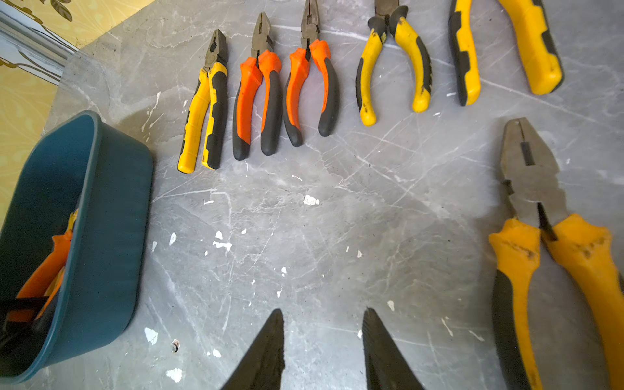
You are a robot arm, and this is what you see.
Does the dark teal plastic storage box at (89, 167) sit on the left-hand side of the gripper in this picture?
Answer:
Yes
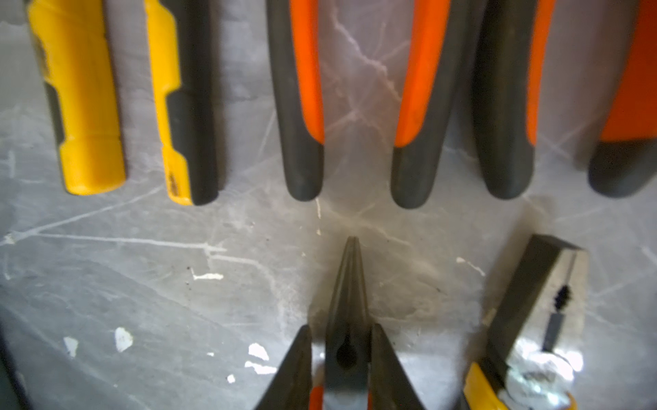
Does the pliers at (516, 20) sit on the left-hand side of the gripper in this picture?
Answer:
No
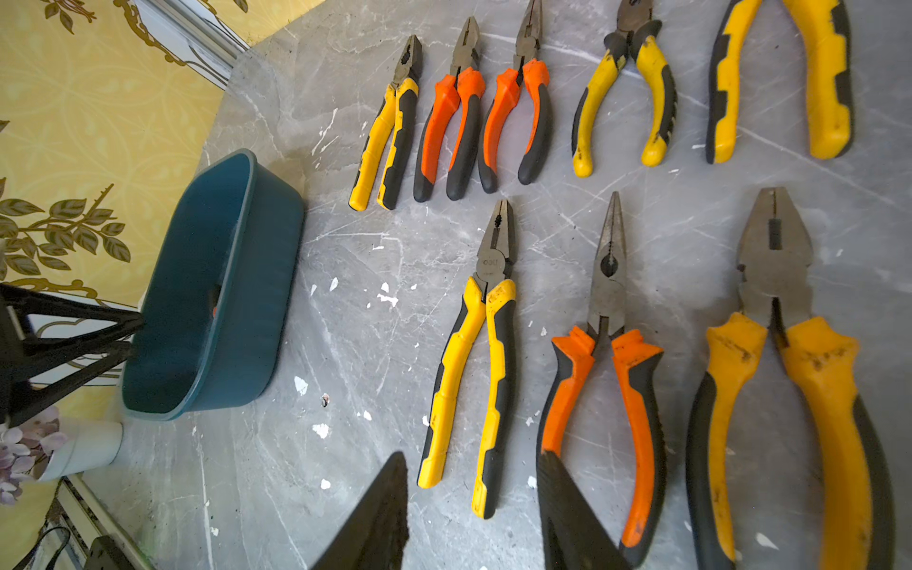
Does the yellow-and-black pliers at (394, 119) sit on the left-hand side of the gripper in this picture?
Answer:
Yes
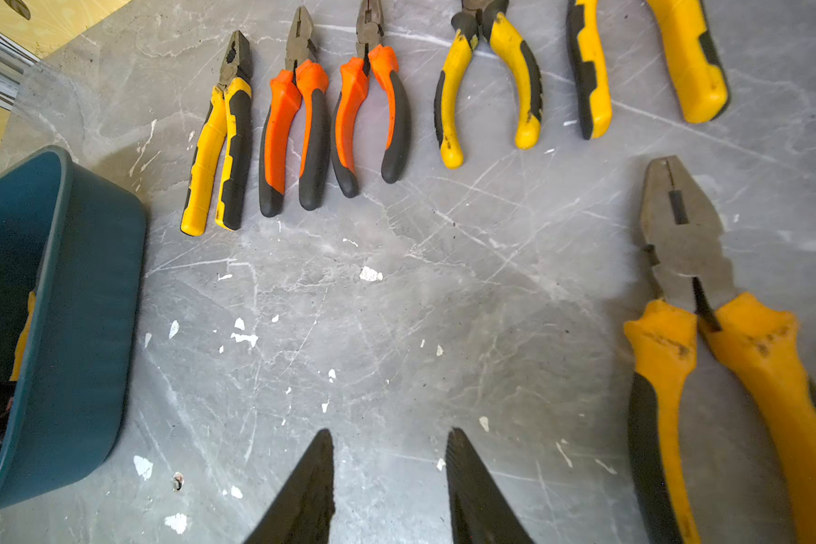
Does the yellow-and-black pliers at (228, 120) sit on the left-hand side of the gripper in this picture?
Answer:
Yes
